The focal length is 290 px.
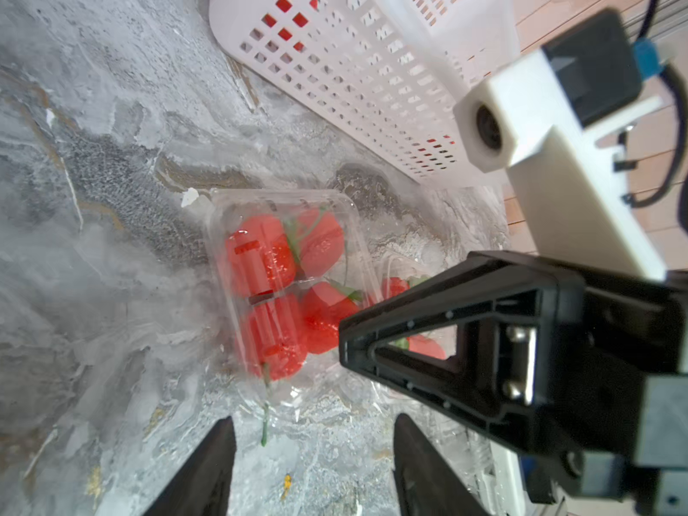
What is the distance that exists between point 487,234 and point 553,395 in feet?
1.44

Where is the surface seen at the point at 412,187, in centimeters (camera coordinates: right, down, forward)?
(7.6, -7.5, 34.3)

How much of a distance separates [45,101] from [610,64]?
8.14 inches

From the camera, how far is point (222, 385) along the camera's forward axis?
0.478 feet

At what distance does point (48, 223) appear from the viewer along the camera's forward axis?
10.5 cm

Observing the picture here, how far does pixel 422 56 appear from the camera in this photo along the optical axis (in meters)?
0.16

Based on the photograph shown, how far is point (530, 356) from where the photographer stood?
0.351 ft

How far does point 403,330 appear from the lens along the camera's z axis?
12.4cm

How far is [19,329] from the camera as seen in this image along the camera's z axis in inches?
3.71

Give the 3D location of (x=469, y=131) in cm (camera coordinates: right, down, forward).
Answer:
(5.1, -4.9, 12.6)

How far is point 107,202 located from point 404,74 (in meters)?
0.17

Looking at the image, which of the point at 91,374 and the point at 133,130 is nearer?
the point at 91,374

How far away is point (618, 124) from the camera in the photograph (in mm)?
99

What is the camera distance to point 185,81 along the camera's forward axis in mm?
161

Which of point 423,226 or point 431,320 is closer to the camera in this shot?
point 431,320

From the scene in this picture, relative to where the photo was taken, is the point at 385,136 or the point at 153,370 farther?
the point at 385,136

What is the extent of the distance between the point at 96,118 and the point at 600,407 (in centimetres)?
22.3
